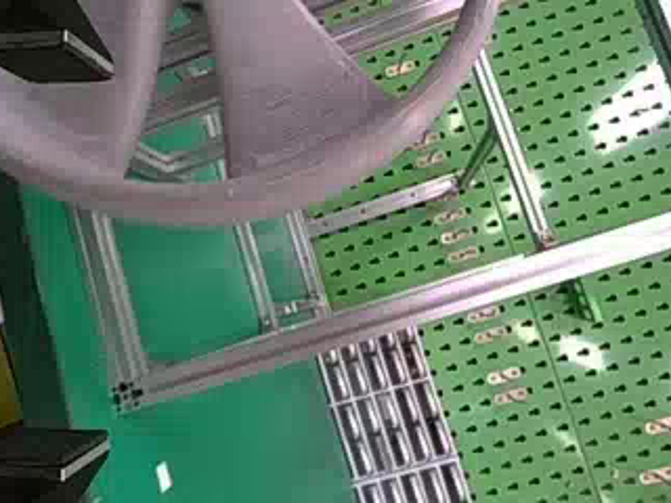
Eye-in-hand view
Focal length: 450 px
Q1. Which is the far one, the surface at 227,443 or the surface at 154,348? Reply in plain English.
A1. The farther one is the surface at 227,443.

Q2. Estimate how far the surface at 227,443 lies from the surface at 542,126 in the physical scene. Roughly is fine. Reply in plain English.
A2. About 1.02 meters.

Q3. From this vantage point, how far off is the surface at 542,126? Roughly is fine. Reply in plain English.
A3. Close to 1.10 meters.

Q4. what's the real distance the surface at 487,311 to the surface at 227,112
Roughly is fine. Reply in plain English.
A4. It comes to 0.99 meters.

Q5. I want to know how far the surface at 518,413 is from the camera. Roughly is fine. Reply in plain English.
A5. It's roughly 1.06 meters from the lens.

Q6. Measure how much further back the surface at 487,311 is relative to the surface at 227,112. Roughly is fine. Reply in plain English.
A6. by 0.87 meters

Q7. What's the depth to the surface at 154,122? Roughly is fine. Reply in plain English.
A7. About 0.35 meters.

